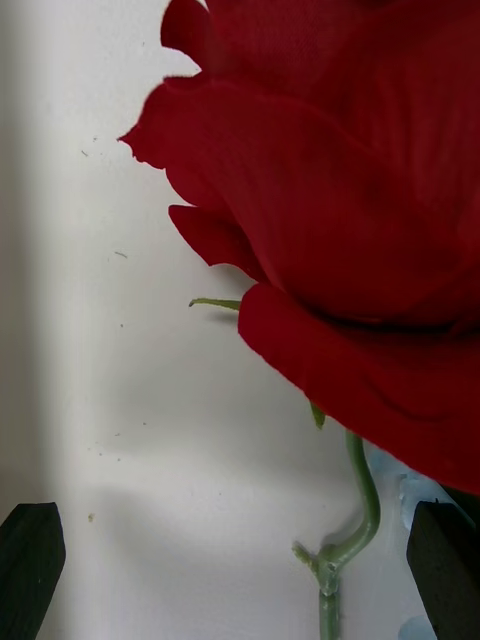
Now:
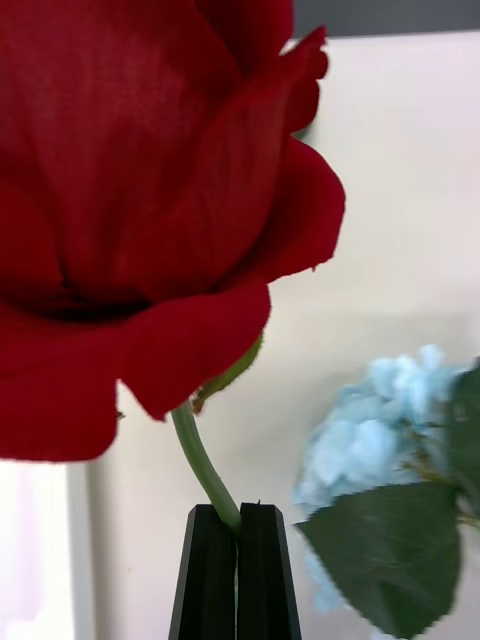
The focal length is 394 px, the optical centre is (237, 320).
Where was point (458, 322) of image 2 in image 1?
out of view
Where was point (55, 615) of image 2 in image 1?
out of view
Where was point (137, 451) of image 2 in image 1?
[103, 301]
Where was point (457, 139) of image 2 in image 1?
out of view
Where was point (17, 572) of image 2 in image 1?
out of view
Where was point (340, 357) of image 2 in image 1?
out of view
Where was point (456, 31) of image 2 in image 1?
out of view
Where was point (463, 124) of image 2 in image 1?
out of view
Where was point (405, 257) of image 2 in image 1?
out of view
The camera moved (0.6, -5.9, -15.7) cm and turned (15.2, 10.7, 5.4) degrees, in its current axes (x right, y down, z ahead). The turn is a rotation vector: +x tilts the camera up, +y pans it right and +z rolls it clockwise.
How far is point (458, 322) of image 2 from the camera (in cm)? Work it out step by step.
Same point in image 1: out of view, so can't triangulate
Estimated depth ≈ 28.3 cm
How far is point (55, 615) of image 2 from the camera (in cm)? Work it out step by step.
Same point in image 1: out of view, so can't triangulate
Estimated depth ≈ 24.9 cm
